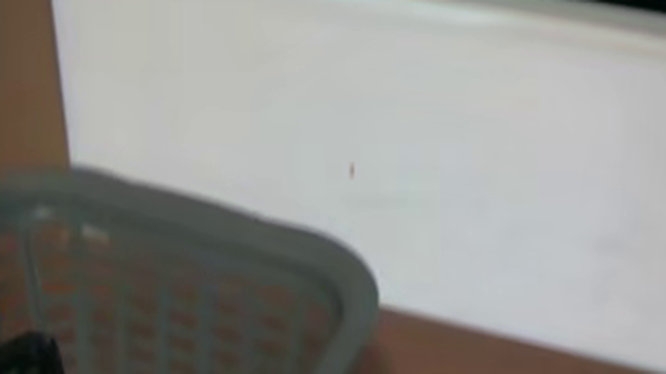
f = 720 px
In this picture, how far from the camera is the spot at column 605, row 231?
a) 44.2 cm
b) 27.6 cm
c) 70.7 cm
c
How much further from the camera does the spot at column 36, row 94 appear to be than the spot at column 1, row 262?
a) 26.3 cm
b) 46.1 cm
a
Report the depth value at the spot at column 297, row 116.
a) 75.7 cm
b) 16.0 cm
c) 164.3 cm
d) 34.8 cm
a
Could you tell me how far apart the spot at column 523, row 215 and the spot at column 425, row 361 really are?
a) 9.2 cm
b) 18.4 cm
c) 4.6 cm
b
